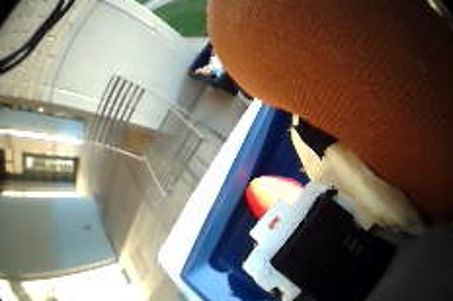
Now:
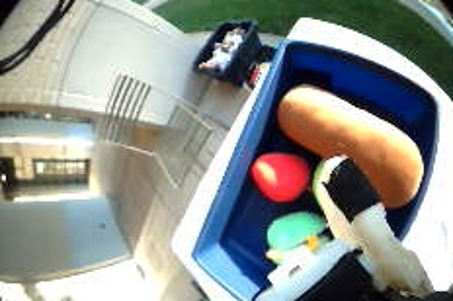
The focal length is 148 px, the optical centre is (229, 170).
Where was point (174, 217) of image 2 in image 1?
[162, 225]
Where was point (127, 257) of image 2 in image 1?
[113, 260]
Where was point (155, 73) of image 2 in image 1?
[149, 75]
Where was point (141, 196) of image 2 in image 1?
[128, 200]
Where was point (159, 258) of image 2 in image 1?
[144, 264]
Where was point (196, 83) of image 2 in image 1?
[190, 88]
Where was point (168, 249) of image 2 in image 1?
[155, 255]
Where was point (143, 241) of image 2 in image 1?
[129, 245]
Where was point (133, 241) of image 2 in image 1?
[119, 245]
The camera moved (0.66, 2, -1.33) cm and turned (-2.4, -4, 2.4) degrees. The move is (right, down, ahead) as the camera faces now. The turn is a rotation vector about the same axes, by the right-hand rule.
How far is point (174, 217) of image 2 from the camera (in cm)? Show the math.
Match in image 1: (162, 225)
Lens distortion: too large to triangulate
Depth ≈ 163.4 cm
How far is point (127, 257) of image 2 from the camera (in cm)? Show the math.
Match in image 1: (113, 260)
Lens distortion: too large to triangulate
Depth ≈ 248.6 cm
